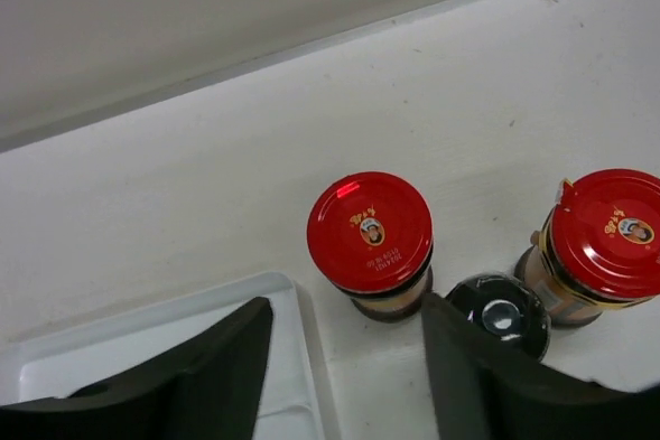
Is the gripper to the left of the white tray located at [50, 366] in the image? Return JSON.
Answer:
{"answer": false}
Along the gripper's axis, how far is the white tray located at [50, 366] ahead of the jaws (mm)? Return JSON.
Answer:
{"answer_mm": 85}
